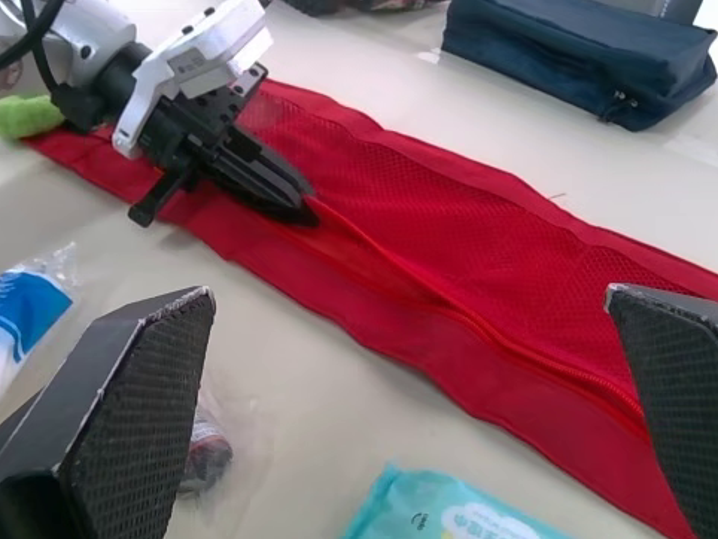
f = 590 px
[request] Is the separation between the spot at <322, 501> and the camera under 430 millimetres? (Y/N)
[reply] Y.
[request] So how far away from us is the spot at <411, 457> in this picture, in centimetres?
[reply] 23.3 centimetres.
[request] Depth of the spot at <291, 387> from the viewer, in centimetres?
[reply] 25.4 centimetres.
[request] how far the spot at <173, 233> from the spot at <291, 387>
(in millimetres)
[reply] 128 millimetres.
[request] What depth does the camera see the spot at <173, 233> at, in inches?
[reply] 12.9 inches.
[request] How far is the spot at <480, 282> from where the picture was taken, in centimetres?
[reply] 30.6 centimetres.
